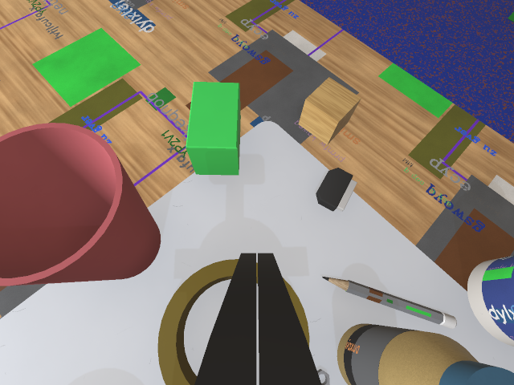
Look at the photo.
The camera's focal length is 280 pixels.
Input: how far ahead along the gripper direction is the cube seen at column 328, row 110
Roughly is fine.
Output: 5 inches
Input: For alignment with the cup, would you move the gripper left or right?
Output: Left
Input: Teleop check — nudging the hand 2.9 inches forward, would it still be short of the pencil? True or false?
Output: False
